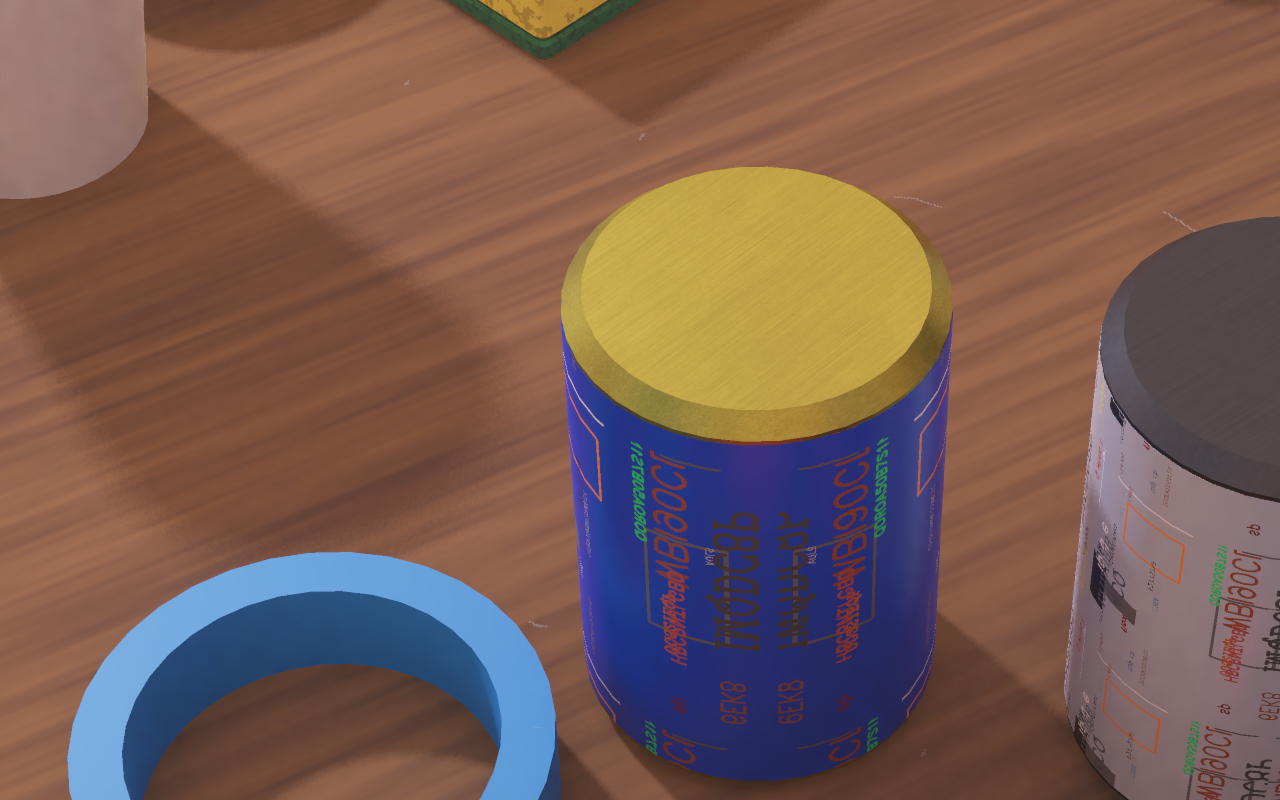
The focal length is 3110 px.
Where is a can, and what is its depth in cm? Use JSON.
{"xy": [758, 468], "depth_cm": 56.6}
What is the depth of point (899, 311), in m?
0.577
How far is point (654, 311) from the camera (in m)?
0.580
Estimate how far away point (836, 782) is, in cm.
63.9
